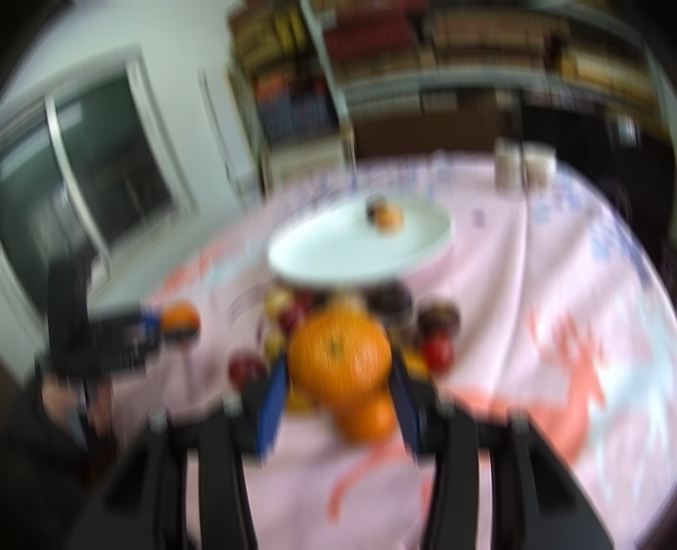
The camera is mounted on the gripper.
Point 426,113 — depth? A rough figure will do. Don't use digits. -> Ninety-eight centimetres
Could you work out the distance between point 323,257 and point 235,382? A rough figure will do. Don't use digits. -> Twenty-one centimetres
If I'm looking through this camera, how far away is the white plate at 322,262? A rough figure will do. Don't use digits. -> Thirty-five centimetres
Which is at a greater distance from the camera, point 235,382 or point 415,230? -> Point 415,230
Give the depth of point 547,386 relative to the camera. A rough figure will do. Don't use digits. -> Fourteen centimetres
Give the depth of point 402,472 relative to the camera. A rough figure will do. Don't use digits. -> Fourteen centimetres
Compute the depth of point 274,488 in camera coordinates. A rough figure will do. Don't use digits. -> Fourteen centimetres
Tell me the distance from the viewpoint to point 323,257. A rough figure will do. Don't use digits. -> Thirty-six centimetres
